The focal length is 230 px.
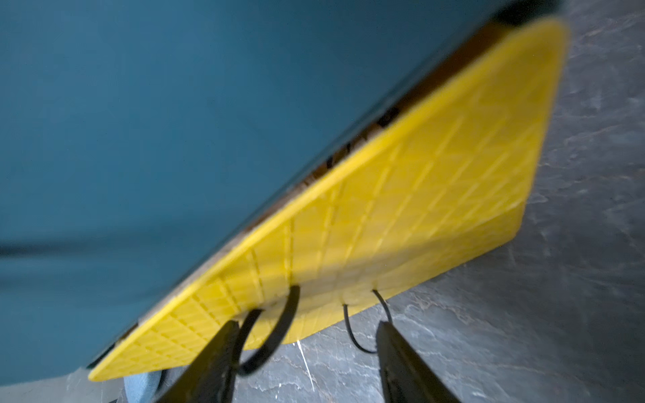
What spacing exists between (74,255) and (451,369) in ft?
0.59

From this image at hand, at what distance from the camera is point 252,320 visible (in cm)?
8.9

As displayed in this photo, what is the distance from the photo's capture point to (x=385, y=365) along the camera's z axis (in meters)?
0.09

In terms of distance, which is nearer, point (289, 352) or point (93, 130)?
point (93, 130)

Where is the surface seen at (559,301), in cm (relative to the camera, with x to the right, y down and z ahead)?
(12.8, 4.8, 11.6)

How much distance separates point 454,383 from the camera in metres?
0.13

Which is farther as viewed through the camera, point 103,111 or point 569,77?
point 569,77

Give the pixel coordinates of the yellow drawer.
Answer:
(419, 195)

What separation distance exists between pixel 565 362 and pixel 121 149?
18.7cm

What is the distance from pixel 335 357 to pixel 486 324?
0.11 meters

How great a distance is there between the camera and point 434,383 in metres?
0.06

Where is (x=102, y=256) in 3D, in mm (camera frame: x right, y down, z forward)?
(-44, 11, 48)

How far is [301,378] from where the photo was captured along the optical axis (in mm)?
192

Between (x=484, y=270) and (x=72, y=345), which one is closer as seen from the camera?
(x=72, y=345)

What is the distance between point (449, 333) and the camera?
0.459 ft

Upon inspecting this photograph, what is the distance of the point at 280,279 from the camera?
74mm

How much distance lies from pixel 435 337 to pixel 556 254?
0.08 m

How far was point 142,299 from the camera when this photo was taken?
6.6 centimetres
